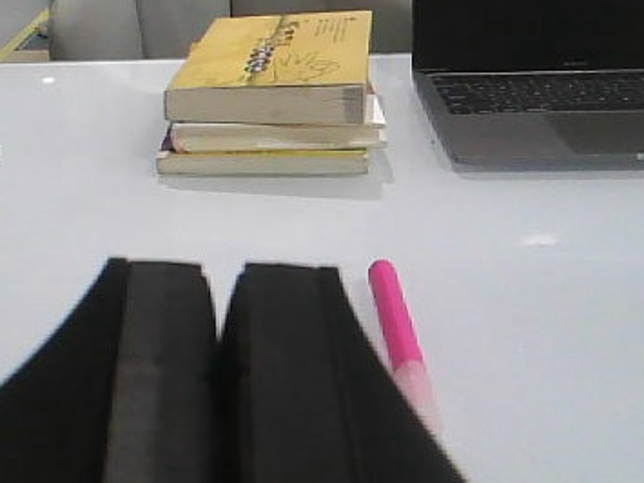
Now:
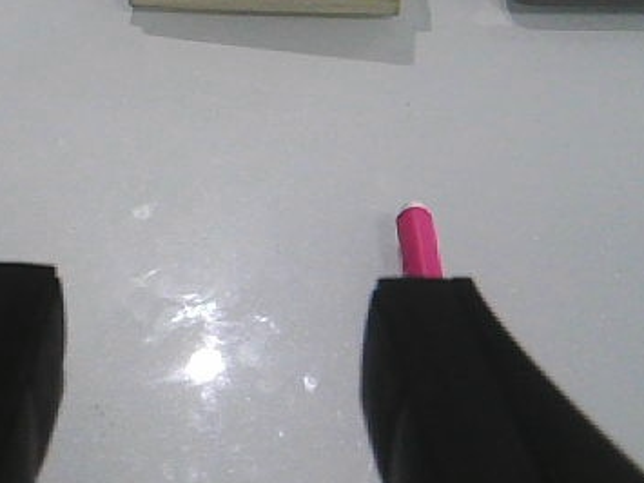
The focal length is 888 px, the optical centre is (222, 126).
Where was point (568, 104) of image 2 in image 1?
[503, 217]
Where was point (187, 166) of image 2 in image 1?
[204, 257]
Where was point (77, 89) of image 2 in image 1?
[116, 219]
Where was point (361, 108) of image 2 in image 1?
[341, 223]
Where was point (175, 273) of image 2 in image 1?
hidden
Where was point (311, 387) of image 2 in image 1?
hidden
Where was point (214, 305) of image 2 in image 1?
hidden
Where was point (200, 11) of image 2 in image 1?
[213, 176]
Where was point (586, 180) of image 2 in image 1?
[520, 256]
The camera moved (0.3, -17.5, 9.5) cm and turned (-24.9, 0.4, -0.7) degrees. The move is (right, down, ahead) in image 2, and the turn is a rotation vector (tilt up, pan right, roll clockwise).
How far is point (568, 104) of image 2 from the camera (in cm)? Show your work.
Match in image 1: (503, 217)
Lens distortion: small
Corrected for the turn = (503, 217) rotated by (24.9, -0.4, 0.7) degrees = (512, -177)
Shift in y = -177 - 104 = -281 px
Pixels from centre = -177 - 126 = -303 px
Depth = (focal length × move down - pixels from centre × move ahead) / shift = (888 × (-17.5) - (-303) × 9.5) / (-281) = (-15540 - (-2878.5)) / (-281) = -12661.5 / (-281) = 45.1 cm
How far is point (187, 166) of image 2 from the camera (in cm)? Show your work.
Match in image 1: (204, 257)
Lens distortion: small
Corrected for the turn = (204, 257) rotated by (24.9, -0.4, 0.7) degrees = (198, -137)
Shift in y = -137 - 166 = -303 px
Pixels from centre = -137 - 126 = -263 px
Depth = (focal length × move down - pixels from centre × move ahead) / shift = (888 × (-17.5) - (-263) × 9.5) / (-303) = (-15540 - (-2498.5)) / (-303) = -13041.5 / (-303) = 43.0 cm
